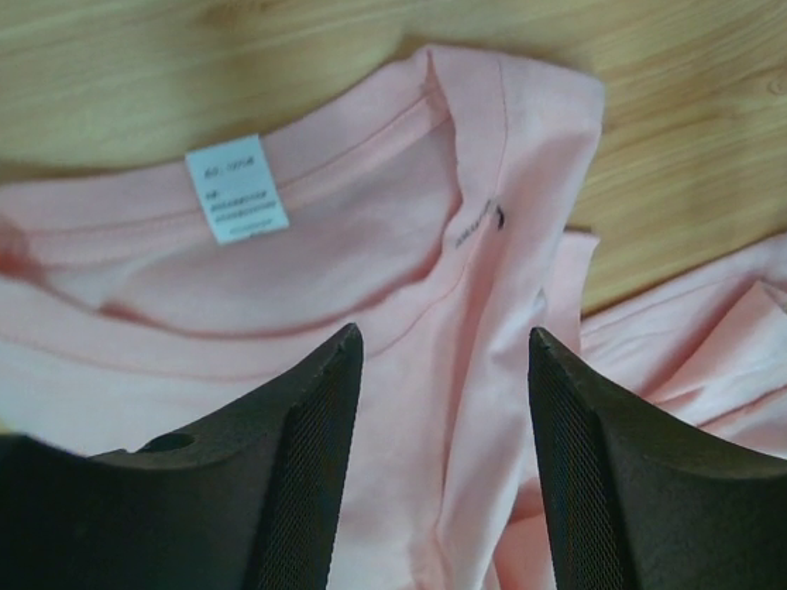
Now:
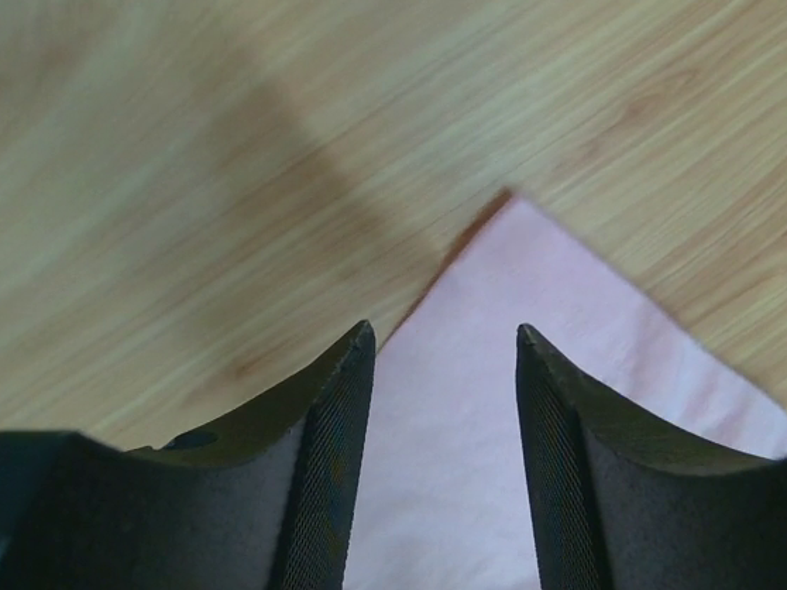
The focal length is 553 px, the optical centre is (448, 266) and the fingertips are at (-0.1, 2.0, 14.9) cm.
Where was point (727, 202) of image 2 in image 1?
[710, 25]
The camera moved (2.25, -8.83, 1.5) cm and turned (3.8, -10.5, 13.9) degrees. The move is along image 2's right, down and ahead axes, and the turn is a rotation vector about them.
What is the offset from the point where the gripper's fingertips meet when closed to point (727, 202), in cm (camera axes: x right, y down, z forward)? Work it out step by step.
Match in image 1: (710, 25)
Lens distortion: small
Without the rotation = (710, 25) rotated by (-3.8, 10.5, -13.9) degrees = (766, -26)
Parallax in y = -26 - 202 = -228 px
Pixels from centre = -26 - 266 = -292 px
Depth = (focal length · move down - pixels from centre · move ahead) / parallax = (553 · (-8.83) - (-292) · 1.5) / (-228) = (-4882.99 - (-438)) / (-228) = -4444.99 / (-228) = 19.5 cm
Right of the camera = (x - centre x) · depth / focal length = (727 - 448) · 19.5 / 553 = 9.8 cm
Down from the camera = (y - centre y) · depth / focal length = (202 - 266) · 19.5 / 553 = -2.3 cm
From the fingertips = (right, down, depth) - fingertips = (9.8, -2.3, 19.5) - (-0.1, 2.0, 14.9) = (9.9, -4.3, 4.6) cm
Would the fingertips close on that exact spot? no
